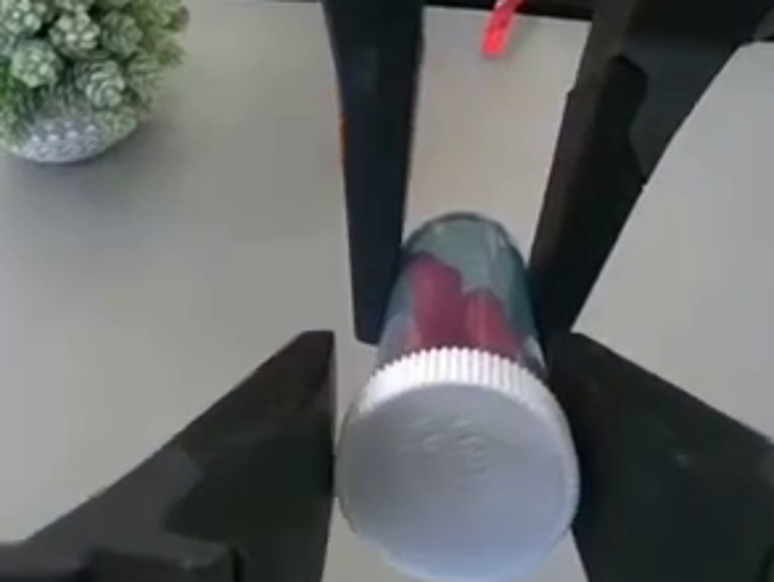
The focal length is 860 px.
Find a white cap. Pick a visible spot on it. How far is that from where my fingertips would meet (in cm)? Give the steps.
Where the fingertips would meet: at (446, 369), depth ~ 11.0 cm
White cap: at (455, 453), depth ~ 8.8 cm
Ahead = object depth - fingertip depth = 8.8 - 11.0 = -2.2 cm
Right of the fingertips ~ -0.1 cm
Down from the fingertips ~ 0.5 cm
Distance = sqrt(ahead**2 + right**2 + down**2) = sqrt((-2.2)**2 + (-0.1)**2 + 0.5**2) = 2.3 cm
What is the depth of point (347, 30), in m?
0.128
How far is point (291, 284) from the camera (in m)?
0.434
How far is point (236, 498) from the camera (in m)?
0.065
